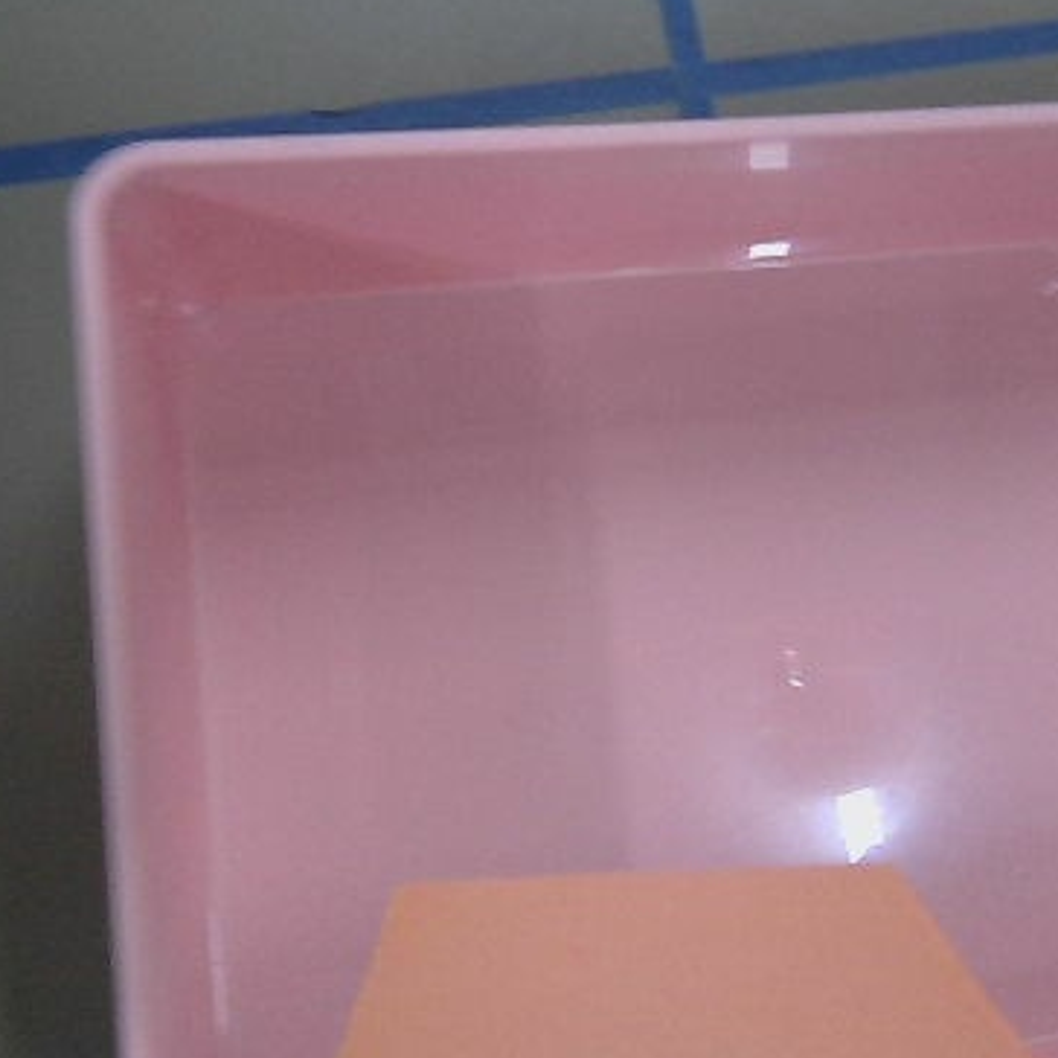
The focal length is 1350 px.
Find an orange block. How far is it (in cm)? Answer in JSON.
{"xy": [725, 1007], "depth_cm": 13.8}
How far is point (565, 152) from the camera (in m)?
0.234
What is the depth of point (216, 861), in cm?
30.6
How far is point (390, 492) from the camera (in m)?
0.315
